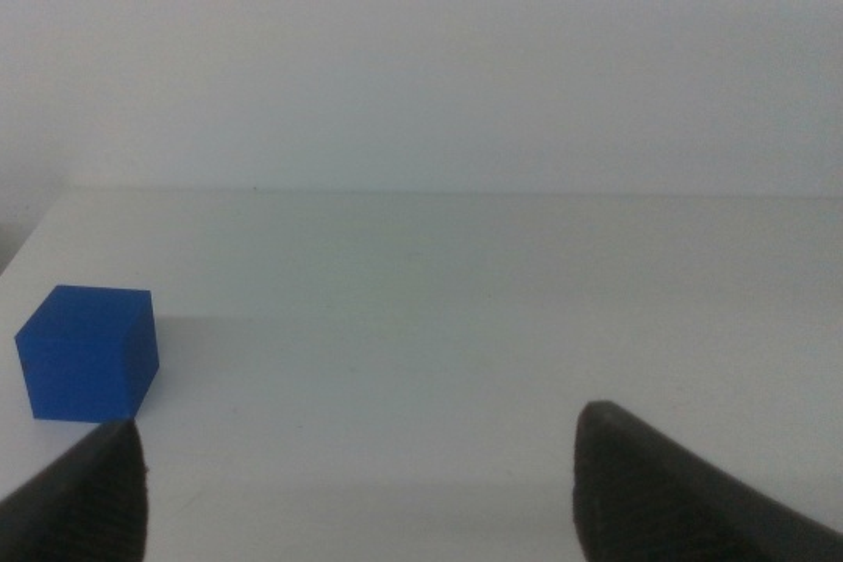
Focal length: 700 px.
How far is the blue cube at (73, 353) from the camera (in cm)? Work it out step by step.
Actual span ≈ 7.2 cm
Edges: (18, 350), (157, 358)
Apparent span = √((157 − 18)² + (358 − 350)²) = 139 px
Distance = focal length × actual span / apparent span = 700 × 7.2 / 139 = 36.3 cm
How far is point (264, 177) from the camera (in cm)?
62.9
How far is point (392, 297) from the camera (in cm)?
47.9
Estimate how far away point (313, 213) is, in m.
0.599
